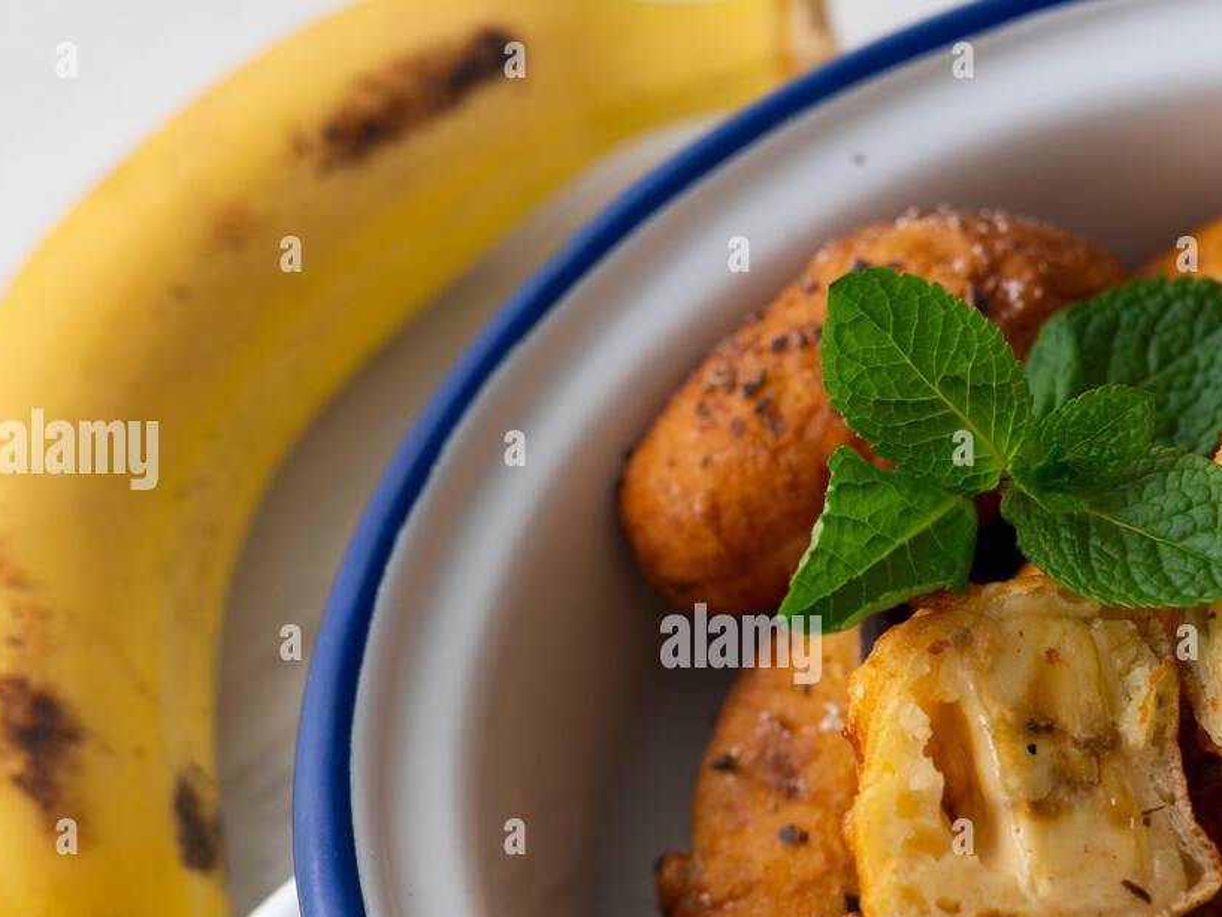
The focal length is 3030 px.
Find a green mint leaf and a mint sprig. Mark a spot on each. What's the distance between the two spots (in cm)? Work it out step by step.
Green mint leaf: at (1149, 532), depth: about 31.1 cm
Mint sprig: at (1033, 439), depth: about 32.8 cm
Gap across the image: about 1.5 cm
Depth gap = 32.8 - 31.1 = 1.7 cm
Total distance = sqrt(gap across the image^2 + depth gap^2) = sqrt(1.5^2 + 1.7^2) = 2.3 cm
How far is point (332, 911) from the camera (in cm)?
31.6
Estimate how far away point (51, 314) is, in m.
0.41
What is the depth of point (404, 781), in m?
0.33
